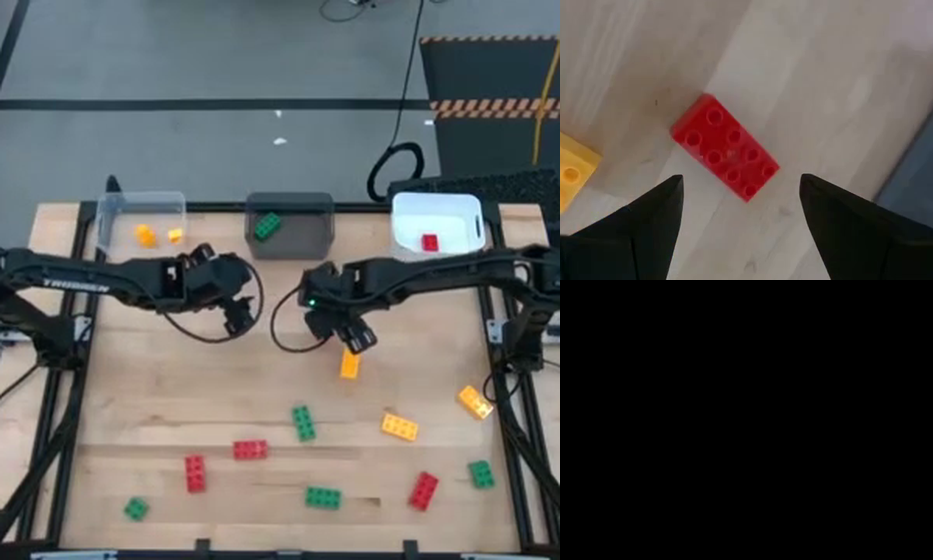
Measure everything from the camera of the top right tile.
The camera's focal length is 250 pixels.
Looking down the gripper's axis, the fingertips are behind the red block at (724, 146) by 4 centimetres.
